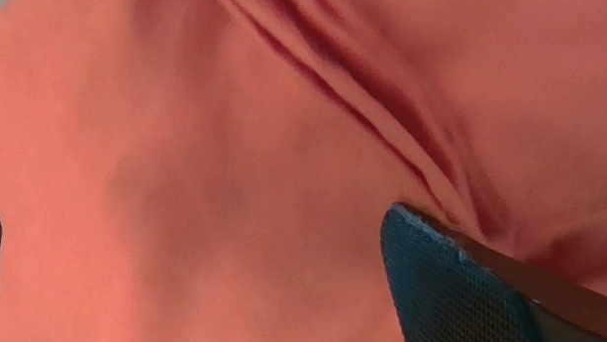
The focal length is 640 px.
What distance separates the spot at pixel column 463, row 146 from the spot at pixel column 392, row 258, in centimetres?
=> 2.9 cm
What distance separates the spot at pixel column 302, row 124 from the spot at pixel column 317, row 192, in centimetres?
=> 1.7 cm
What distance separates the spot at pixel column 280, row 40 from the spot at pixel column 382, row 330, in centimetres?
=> 7.7 cm
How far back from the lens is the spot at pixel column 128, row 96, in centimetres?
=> 16.1 cm
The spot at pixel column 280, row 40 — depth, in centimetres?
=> 14.8 cm
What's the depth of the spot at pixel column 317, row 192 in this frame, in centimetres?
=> 16.0 cm
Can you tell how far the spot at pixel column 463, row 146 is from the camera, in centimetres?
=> 14.6 cm
